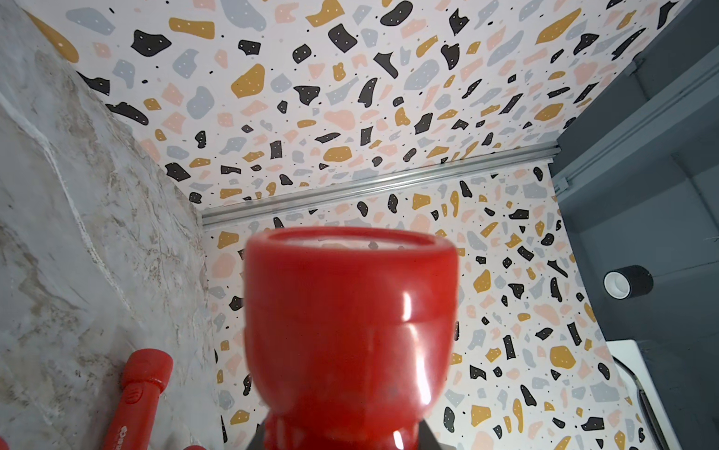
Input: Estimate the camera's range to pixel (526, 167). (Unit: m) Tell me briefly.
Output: Approximately 0.924 m.
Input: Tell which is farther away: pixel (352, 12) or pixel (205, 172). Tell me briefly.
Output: Pixel (205, 172).
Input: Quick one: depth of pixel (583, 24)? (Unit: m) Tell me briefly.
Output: Close to 0.581 m.
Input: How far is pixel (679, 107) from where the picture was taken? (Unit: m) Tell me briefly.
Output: Roughly 2.022 m from the viewpoint.
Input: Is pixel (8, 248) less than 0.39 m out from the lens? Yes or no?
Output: Yes
